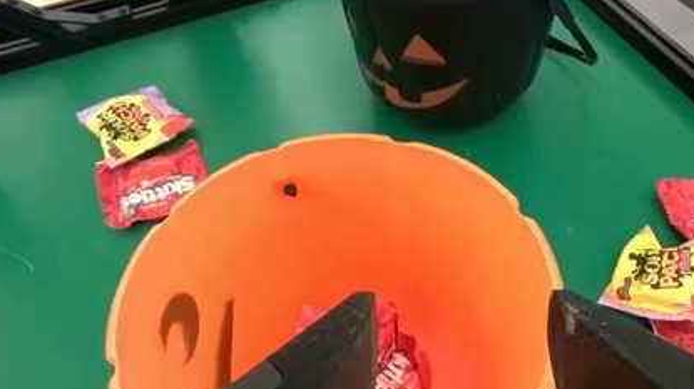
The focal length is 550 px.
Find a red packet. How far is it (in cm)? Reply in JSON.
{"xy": [144, 186], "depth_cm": 42.2}
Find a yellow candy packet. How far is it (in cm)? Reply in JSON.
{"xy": [132, 122], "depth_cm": 44.8}
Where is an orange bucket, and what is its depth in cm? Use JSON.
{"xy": [333, 216], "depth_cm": 29.0}
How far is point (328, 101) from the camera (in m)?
0.481
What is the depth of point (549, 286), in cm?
20.6
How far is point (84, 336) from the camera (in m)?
0.356
